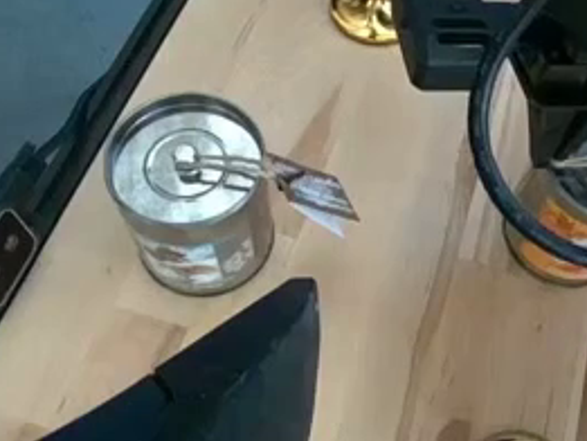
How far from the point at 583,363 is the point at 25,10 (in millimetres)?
1485

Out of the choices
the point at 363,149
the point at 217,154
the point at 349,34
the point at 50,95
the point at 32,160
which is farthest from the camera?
the point at 50,95

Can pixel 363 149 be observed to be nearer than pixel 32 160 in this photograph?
No

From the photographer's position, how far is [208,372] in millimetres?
77

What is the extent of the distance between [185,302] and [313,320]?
0.33 m

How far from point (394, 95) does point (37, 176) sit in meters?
0.23

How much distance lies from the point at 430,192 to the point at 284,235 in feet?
0.31

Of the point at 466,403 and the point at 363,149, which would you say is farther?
the point at 363,149

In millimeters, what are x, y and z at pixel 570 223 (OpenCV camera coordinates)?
(146, 2, 368)

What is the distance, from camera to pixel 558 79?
0.984 feet

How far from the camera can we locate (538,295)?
422 mm

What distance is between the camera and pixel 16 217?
40.5 centimetres

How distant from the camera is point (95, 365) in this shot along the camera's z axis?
41.1 cm

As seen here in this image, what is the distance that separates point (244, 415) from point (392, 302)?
35.5cm

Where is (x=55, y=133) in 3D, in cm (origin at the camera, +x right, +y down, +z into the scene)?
(-13.7, -5.2, 45.3)

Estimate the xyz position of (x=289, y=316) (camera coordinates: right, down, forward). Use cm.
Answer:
(0.0, 1.2, 9.2)

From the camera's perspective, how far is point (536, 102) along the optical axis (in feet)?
1.02

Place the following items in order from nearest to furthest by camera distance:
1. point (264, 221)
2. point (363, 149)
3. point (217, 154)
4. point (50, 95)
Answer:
point (217, 154), point (264, 221), point (363, 149), point (50, 95)

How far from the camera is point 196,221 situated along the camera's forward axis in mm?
352

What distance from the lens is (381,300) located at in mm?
424

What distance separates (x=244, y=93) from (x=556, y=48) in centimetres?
24.6

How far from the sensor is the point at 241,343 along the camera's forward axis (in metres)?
0.08

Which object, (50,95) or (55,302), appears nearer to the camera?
(55,302)
